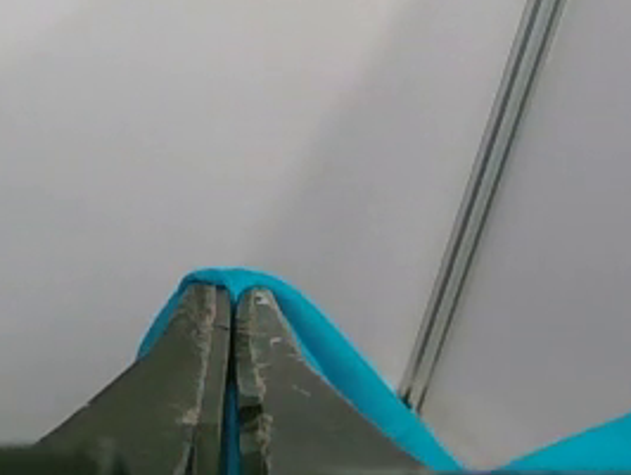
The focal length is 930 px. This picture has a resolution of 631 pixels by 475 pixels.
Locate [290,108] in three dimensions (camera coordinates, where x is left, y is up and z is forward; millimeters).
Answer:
(26, 130, 922)

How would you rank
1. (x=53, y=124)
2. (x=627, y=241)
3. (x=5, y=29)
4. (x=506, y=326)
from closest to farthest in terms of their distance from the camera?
(x=5, y=29) < (x=53, y=124) < (x=627, y=241) < (x=506, y=326)

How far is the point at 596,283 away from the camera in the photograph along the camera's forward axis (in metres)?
1.056

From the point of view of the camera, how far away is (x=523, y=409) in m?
1.151

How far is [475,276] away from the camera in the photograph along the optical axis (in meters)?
1.191

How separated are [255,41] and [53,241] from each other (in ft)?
0.858

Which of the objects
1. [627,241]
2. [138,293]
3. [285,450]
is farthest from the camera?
[627,241]

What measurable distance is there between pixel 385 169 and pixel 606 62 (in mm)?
264

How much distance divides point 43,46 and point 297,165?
1.056 feet

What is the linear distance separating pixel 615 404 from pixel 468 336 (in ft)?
0.706

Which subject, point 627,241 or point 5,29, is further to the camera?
point 627,241

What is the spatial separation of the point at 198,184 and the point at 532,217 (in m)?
0.431

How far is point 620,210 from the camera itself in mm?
1026

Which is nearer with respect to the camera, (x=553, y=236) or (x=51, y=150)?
(x=51, y=150)

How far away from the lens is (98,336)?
91.5 centimetres

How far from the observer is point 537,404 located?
1135 mm

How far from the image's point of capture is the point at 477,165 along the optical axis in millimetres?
1144

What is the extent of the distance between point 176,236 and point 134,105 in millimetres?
159

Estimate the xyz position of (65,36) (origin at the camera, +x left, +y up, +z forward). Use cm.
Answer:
(20.4, 16.4, 73.6)

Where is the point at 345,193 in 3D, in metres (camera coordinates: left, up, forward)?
(-0.032, 0.050, 1.032)

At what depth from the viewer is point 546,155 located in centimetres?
109.1

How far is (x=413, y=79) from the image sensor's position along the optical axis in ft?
3.318

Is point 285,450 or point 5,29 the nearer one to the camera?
point 285,450
